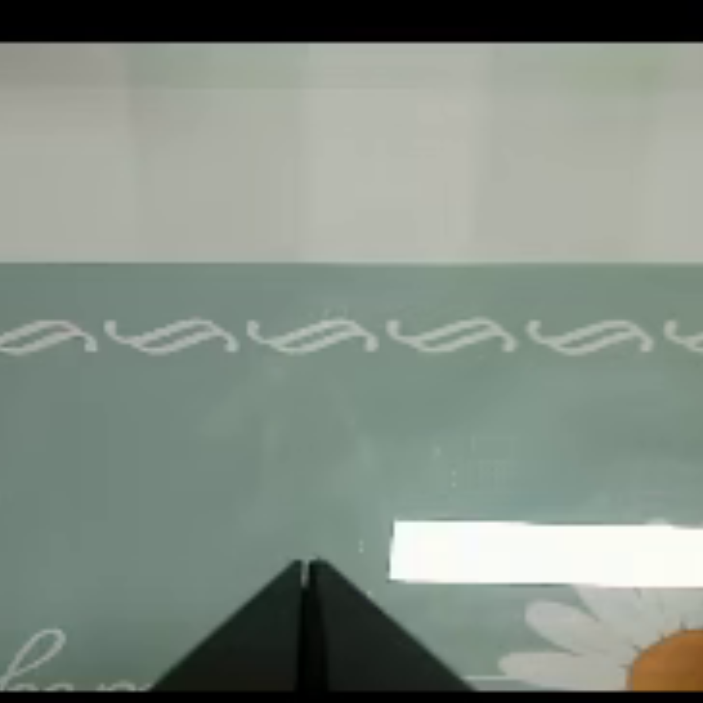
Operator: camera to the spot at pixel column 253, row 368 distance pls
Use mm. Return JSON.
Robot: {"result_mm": 243}
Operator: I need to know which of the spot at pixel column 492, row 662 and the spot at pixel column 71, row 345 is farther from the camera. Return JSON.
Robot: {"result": "spot at pixel column 492, row 662"}
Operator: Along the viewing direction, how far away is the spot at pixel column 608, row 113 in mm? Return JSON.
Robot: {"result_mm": 224}
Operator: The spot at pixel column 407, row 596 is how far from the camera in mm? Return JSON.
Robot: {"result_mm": 281}
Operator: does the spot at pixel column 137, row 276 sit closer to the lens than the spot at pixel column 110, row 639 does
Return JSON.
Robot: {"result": true}
